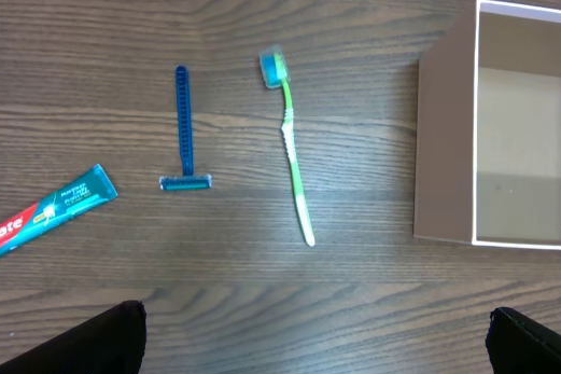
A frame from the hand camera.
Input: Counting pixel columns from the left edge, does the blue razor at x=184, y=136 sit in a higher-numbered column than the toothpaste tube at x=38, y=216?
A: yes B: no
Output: A
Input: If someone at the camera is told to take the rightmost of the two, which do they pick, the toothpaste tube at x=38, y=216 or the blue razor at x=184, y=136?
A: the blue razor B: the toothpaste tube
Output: A
